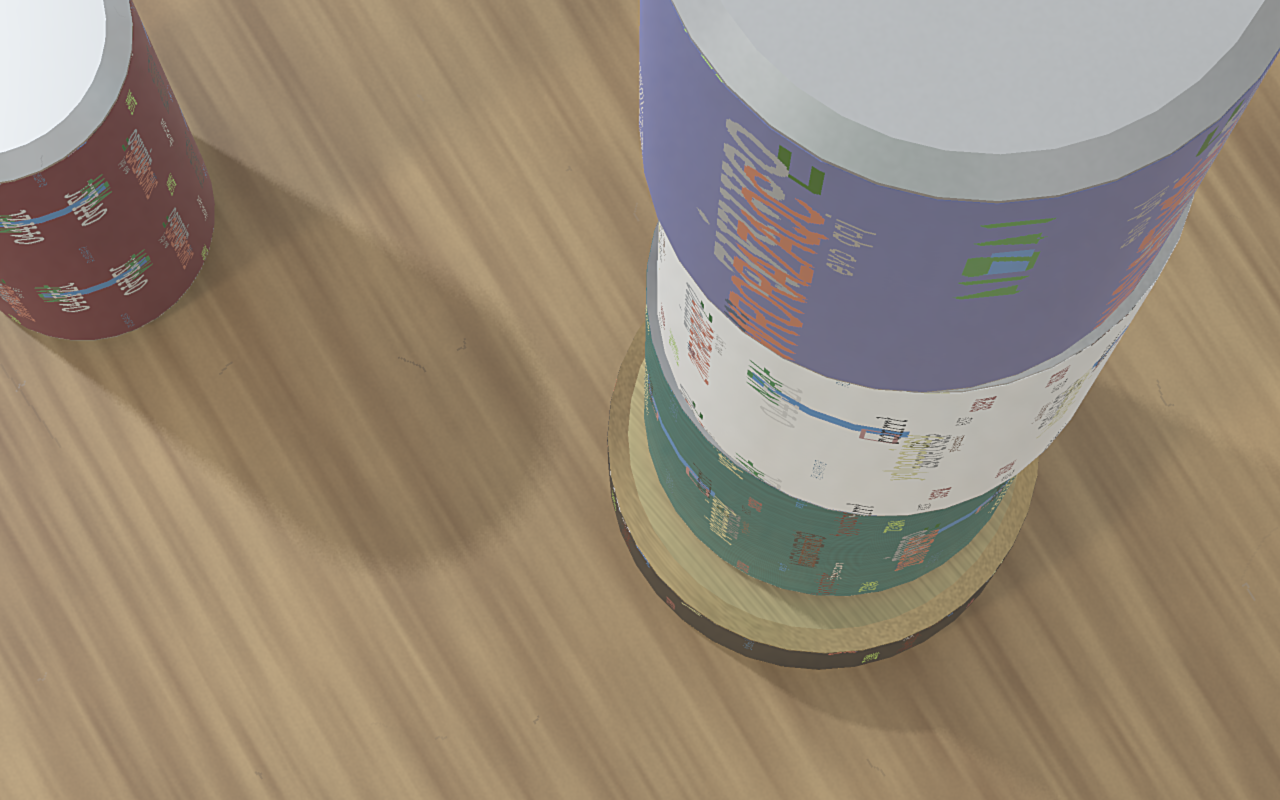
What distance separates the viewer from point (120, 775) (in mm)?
731

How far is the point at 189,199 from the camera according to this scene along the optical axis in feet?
2.34

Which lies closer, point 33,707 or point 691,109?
point 691,109

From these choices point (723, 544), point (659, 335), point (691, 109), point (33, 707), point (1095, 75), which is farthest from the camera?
point (33, 707)

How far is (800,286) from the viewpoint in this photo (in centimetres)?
44.1

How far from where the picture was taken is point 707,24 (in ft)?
1.26

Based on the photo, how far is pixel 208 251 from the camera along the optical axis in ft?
2.46

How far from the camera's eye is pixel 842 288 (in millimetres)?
433

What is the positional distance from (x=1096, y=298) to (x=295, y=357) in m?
0.32

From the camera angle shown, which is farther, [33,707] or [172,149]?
[33,707]

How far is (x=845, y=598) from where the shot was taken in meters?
0.70

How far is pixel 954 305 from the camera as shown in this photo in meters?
0.43

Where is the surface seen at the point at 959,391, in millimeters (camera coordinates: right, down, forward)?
(43, -1, 491)

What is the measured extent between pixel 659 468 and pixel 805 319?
23.6cm

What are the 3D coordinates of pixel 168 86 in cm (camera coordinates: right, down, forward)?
(-8.8, -5.9, 68.1)

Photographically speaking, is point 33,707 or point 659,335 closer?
point 659,335

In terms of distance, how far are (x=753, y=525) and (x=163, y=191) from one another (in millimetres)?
133

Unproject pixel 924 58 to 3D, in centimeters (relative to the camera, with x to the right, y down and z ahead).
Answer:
(3.0, -3.6, 38.1)

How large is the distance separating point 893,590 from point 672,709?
0.191 feet

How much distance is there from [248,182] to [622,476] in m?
0.11

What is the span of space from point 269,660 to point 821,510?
0.559 feet

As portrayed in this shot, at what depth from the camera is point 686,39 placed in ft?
1.28

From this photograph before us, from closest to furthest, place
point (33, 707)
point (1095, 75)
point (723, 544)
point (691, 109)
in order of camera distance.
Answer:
point (1095, 75) → point (691, 109) → point (723, 544) → point (33, 707)
